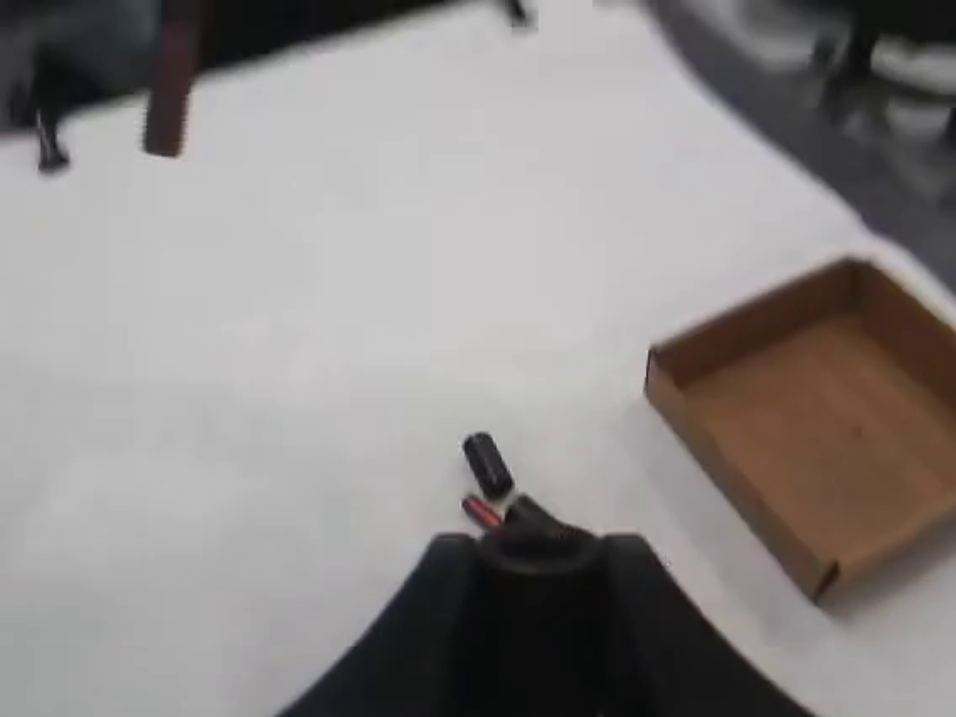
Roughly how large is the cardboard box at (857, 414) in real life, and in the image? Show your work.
Physical size ≈ 15.6 cm
Edge pixels: (763, 296), (940, 519)
Size in the image = √((940 − 763)² + (519 − 296)²) = 285 px
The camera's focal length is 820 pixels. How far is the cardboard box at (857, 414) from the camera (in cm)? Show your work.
Distance from the camera = focal length × physical size / size in the image = 820 × 15.6 / 285 = 44.9 cm
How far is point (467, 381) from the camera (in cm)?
50.4
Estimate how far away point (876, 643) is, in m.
0.403
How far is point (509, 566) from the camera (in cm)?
10.2
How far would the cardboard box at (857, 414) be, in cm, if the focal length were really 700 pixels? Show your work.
Distance from the camera = focal length × physical size / size in the image = 700 × 15.6 / 285 = 38.3 cm
